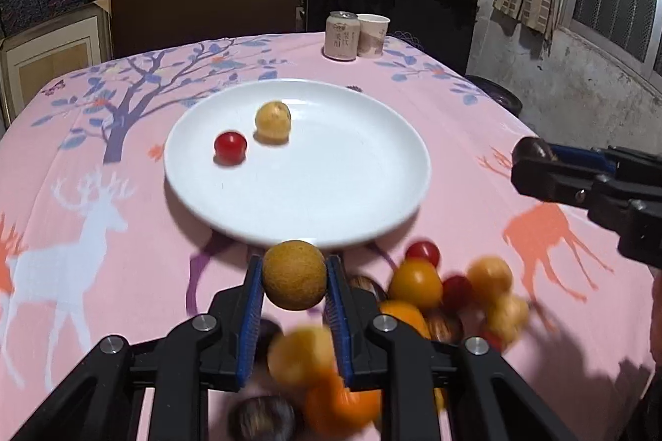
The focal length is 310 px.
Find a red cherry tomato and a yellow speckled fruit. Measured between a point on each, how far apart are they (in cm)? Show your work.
Red cherry tomato: at (229, 144), depth ≈ 28.0 cm
Yellow speckled fruit: at (293, 265), depth ≈ 10.7 cm
Gap in the image plane ≈ 9.2 cm
Depth gap = 28.0 - 10.7 = 17.3 cm
Distance = √(gap in the image plane² + depth gap²) = √(9.2² + 17.3²) = 19.6 cm
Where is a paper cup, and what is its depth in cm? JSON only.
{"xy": [373, 26], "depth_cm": 51.2}
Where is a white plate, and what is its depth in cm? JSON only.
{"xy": [351, 174], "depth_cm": 29.7}
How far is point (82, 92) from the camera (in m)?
0.43
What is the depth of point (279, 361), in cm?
14.5
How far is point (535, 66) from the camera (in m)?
1.09
